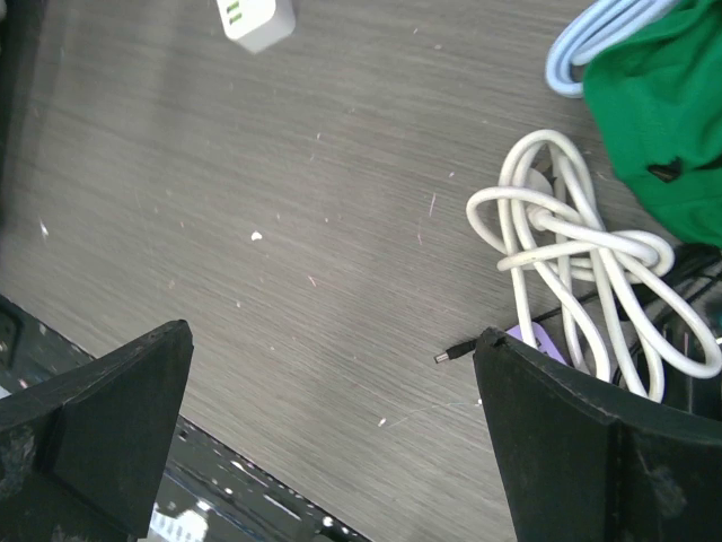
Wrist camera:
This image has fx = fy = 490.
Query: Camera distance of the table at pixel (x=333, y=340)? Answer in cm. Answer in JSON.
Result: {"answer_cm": 39.3}
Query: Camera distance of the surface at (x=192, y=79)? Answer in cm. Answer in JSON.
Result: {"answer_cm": 43.3}
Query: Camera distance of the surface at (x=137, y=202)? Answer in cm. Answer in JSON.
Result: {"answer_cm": 46.6}
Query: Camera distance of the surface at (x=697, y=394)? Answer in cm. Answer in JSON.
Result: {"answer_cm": 26.9}
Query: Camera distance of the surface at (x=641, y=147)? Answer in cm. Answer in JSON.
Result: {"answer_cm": 24.5}
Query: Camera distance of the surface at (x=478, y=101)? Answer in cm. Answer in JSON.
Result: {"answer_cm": 34.1}
